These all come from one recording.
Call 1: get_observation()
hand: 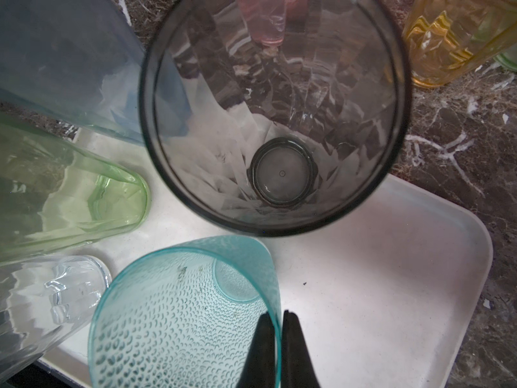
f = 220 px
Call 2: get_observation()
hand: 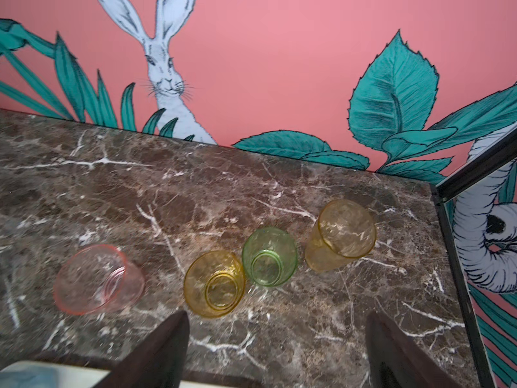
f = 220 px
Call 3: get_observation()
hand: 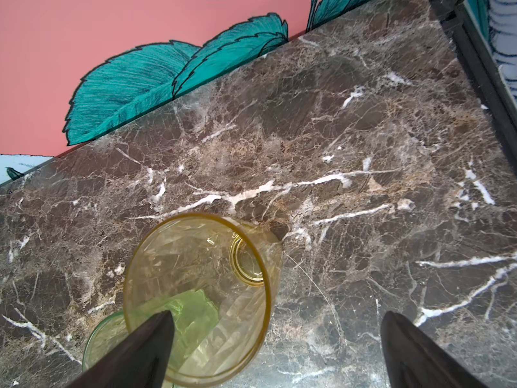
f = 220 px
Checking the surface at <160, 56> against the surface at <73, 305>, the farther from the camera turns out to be the surface at <73, 305>.
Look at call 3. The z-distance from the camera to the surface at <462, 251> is 20.0 centimeters.
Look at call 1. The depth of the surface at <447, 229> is 17.8 centimeters.
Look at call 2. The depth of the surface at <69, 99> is 51.3 centimeters.
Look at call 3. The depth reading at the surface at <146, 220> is 28.9 centimeters.
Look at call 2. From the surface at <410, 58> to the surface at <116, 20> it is 46.3 centimeters.
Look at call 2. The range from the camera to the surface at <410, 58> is 32.8 centimeters.
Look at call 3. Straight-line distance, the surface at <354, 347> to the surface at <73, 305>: 35.4 centimeters.
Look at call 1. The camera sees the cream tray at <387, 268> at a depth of 18.4 centimeters.
